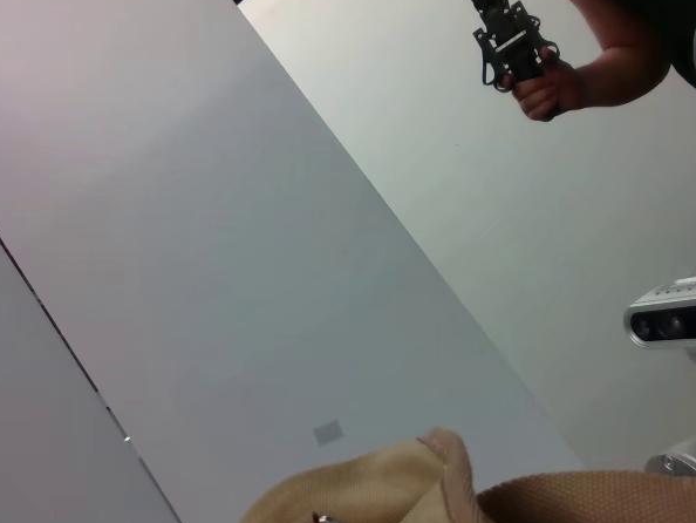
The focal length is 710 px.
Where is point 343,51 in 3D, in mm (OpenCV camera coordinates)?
(-15, -745, 2543)

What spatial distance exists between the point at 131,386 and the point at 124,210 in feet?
0.667

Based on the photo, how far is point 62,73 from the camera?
0.869 metres

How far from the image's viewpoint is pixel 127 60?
2.805 ft

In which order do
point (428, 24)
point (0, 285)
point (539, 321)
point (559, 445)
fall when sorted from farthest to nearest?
point (428, 24) > point (539, 321) > point (0, 285) > point (559, 445)

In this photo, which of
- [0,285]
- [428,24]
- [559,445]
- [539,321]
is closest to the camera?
[559,445]

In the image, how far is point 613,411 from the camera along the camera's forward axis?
6.474 feet

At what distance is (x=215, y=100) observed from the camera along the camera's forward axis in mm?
829

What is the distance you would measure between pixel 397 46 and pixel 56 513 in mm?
2070

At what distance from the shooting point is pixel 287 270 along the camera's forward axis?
78.7cm

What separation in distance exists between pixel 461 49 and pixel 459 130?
292 mm

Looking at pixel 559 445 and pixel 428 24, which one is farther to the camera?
pixel 428 24

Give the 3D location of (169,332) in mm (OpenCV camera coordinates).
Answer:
(-202, 80, 805)

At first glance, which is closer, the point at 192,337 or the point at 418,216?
the point at 192,337

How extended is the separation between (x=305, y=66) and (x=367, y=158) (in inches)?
19.74

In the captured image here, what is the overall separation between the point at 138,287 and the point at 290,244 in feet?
0.605

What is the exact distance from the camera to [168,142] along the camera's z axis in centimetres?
83.3

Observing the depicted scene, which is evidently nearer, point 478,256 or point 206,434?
point 206,434

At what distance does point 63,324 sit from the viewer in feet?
2.729

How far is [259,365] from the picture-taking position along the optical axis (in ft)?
2.556

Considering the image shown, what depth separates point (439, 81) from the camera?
2337 millimetres

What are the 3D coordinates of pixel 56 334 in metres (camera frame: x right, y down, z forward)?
(-0.338, 0.085, 0.830)

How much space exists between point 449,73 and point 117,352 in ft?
5.825
